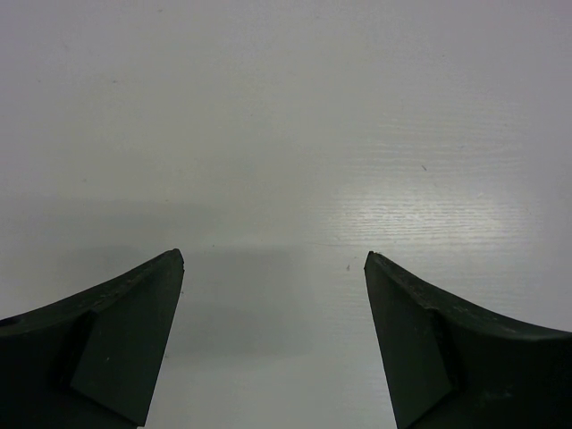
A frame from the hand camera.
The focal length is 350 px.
is the spot at pixel <110, 395> further away than 4 cm from cam
(A) Yes
(B) No
=> A
Depth to the spot at pixel <233, 271>, please.
(A) 18 cm
(B) 52 cm
(C) 36 cm
(D) 26 cm
=> D
How far does the spot at pixel <426, 269> lie from the point of view of this shot?
(A) 36 cm
(B) 26 cm
=> B
how far is the spot at pixel <368, 392> from the spot at pixel <110, 395> in real life
(A) 3 cm
(B) 11 cm
(C) 5 cm
(D) 21 cm
=> D
What's the camera depth reading for the spot at pixel <544, 242>?
(A) 15 cm
(B) 26 cm
(C) 46 cm
=> B
